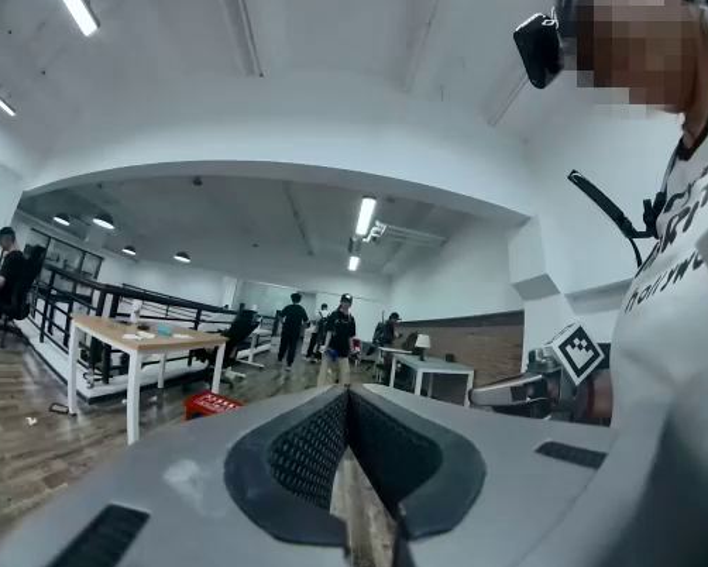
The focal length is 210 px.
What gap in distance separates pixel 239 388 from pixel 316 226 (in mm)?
3882

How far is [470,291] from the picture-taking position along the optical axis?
8.993 ft

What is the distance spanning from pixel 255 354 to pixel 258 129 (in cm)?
498.2

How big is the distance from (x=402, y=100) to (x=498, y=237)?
181.7 cm

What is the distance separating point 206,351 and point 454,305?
134.44 inches

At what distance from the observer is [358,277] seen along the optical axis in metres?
6.223

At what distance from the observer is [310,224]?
5.073 m

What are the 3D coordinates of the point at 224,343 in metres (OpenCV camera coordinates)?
(-1.327, 0.627, 1.957)

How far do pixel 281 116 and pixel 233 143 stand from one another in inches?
18.41

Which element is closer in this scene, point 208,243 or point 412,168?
point 412,168

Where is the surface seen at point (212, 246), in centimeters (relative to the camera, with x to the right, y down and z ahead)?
(-425.0, -112.4, 563.3)

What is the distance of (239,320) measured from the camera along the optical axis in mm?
2181

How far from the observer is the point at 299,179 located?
158.3 centimetres

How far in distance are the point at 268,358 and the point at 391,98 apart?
538.9 cm

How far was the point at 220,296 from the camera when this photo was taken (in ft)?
17.048

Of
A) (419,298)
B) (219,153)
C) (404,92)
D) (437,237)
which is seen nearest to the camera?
(219,153)

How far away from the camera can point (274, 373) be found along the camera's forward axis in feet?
12.082

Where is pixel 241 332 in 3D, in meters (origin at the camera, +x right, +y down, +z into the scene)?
(-1.293, 0.570, 2.264)

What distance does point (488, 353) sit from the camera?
7.423ft

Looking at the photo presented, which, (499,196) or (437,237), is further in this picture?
(437,237)

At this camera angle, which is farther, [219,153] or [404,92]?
[404,92]

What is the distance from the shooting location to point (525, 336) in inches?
62.78

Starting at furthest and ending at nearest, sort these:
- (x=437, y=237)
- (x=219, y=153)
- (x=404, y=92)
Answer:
(x=437, y=237), (x=404, y=92), (x=219, y=153)
